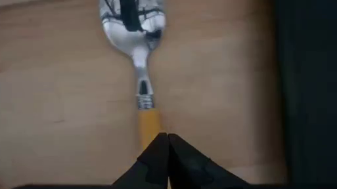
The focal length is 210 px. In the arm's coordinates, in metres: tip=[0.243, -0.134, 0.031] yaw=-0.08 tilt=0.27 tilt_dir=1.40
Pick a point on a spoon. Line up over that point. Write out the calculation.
Spoon: pixel (137, 49)
Where the gripper would land: (162, 128)
Error right in the image ≈ -0.017 m
Error up in the image ≈ 0.055 m
Image right, in the arm's axes = (cos(yaw), sin(yaw)) = (cos(-0.08), sin(-0.08)) = (0.997, -0.080)
Image up, in the arm's axes = (-sin(yaw), cos(yaw)) = (0.080, 0.997)
Move = error right × image right + error up × image up = -0.017 × (0.997, -0.080) + 0.055 × (0.080, 0.997) = (-0.013, 0.056) m
New position = tip + move = (0.243, -0.134) + (-0.013, 0.056) = (0.230, -0.078) m
Length of the move = √((-0.013)² + 0.056²) = 0.057 m
Lined up before the move (within 0.02 m)? 0.057 ≥ 0.02, so no
